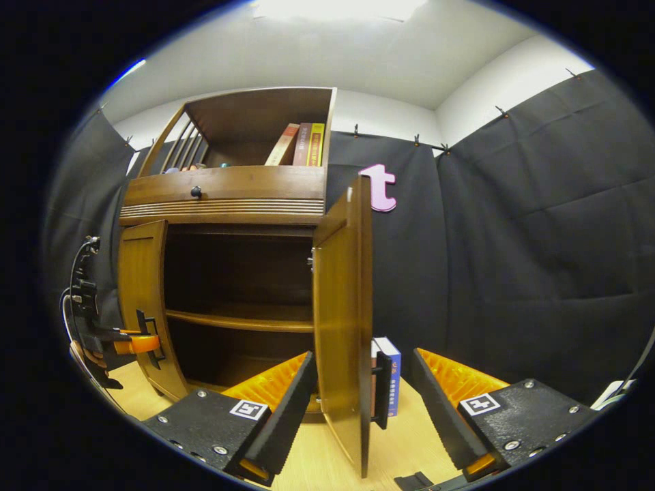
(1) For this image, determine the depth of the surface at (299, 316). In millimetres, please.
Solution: Looks like 569mm.
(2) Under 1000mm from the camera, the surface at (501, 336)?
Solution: yep
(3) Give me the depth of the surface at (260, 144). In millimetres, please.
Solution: It's about 932mm away.
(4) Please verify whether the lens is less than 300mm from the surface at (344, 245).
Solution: yep
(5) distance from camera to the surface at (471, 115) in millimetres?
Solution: Roughly 1465mm from the viewpoint.
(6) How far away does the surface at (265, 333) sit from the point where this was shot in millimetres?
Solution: 830mm or so.
